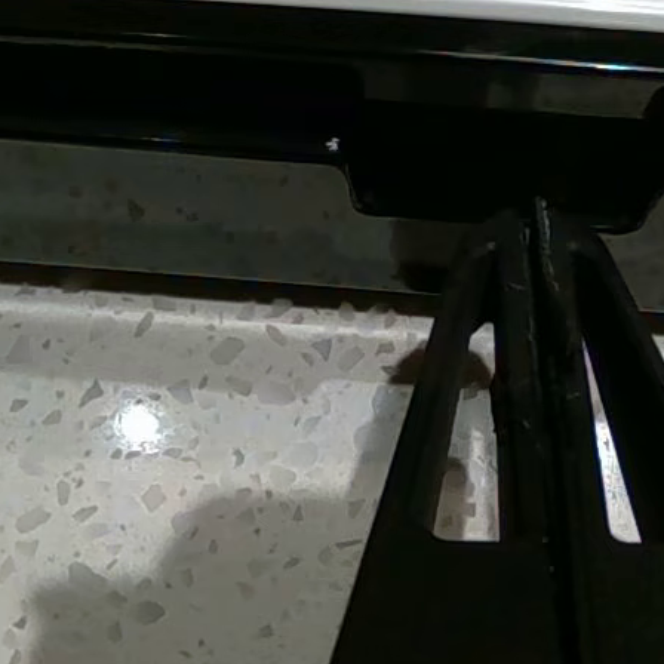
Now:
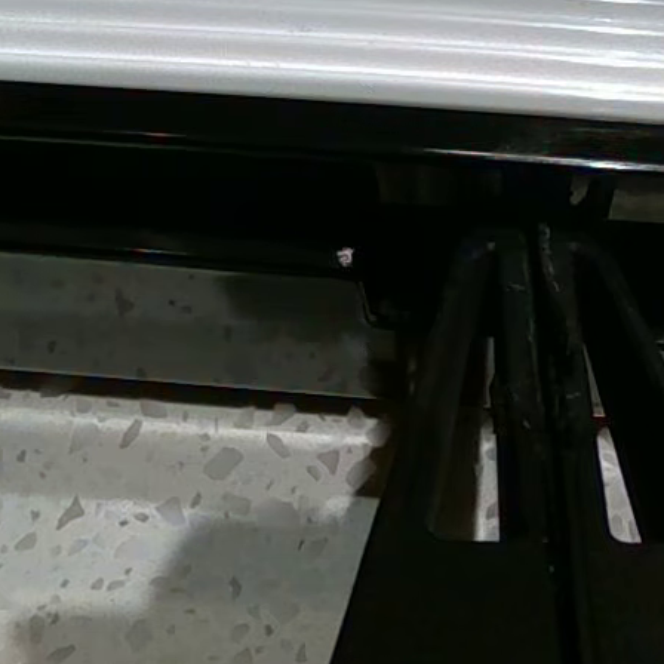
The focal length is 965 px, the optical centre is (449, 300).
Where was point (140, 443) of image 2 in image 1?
[152, 333]
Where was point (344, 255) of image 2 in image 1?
[332, 144]
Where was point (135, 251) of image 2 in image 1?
[151, 143]
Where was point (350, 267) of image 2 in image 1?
[336, 153]
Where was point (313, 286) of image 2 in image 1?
[307, 184]
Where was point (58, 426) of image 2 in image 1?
[79, 318]
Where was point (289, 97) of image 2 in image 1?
[284, 4]
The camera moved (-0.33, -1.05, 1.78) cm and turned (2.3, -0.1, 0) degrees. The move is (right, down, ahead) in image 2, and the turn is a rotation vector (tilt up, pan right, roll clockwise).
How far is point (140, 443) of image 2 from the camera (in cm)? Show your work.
Same point in image 1: (152, 333)
Lens distortion: small
Without the rotation = (152, 333) rotated by (-2.3, 0.1, 0) degrees = (153, 372)
Shift in y = 372 − 443 = -71 px
Pixels from centre = 372 − 300 = 72 px
Depth = (focal length × move down − pixels from centre × move ahead) / shift = (965 × (-1.05) − 72 × 1.78) / (-71) = (-1013.25 − 128.16) / (-71) = -1141.41 / (-71) = 16.1 cm
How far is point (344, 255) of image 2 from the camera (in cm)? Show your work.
Same point in image 1: (332, 144)
Lens distortion: small
Without the rotation = (332, 144) rotated by (-2.3, 0.1, 0) degrees = (334, 184)
Shift in y = 184 − 255 = -71 px
Pixels from centre = 184 − 300 = -116 px
Depth = (focal length × move down − pixels from centre × move ahead) / shift = (965 × (-1.05) − (-116) × 1.78) / (-71) = (-1013.25 − (-206.48)) / (-71) = -806.77 / (-71) = 11.4 cm
